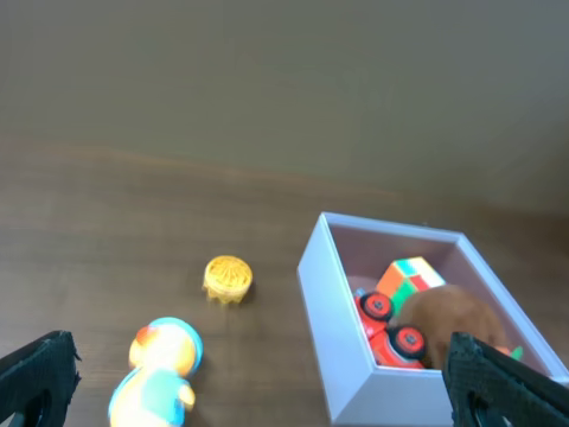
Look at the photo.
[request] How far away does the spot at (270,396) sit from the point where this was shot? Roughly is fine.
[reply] 13 inches
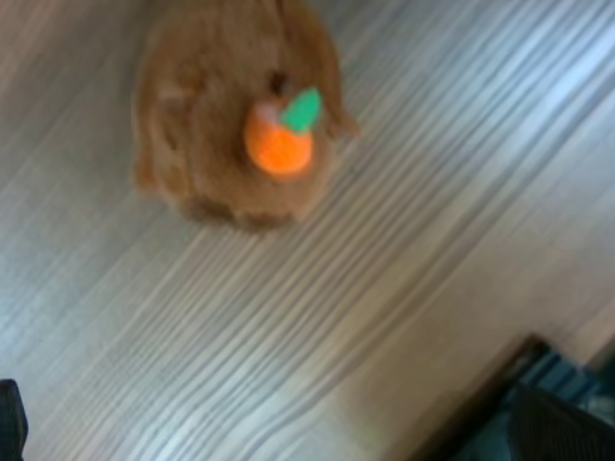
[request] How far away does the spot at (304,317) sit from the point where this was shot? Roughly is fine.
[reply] 12 inches
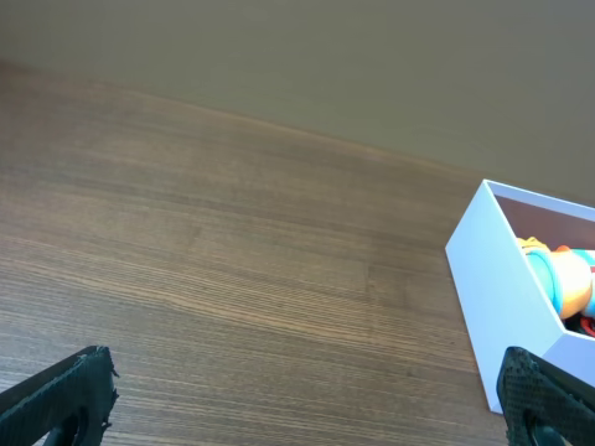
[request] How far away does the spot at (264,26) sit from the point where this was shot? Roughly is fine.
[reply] 21 inches
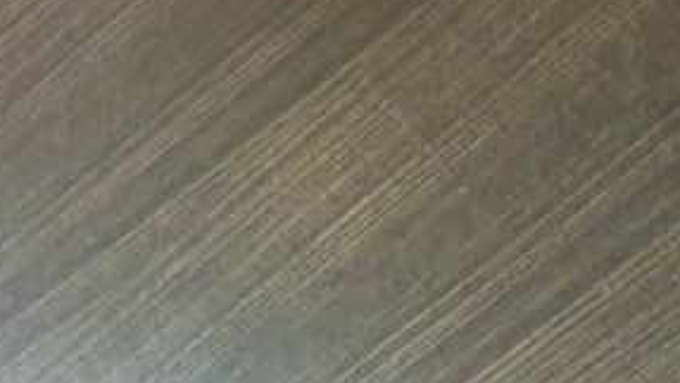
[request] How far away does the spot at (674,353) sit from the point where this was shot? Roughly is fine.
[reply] 9 inches
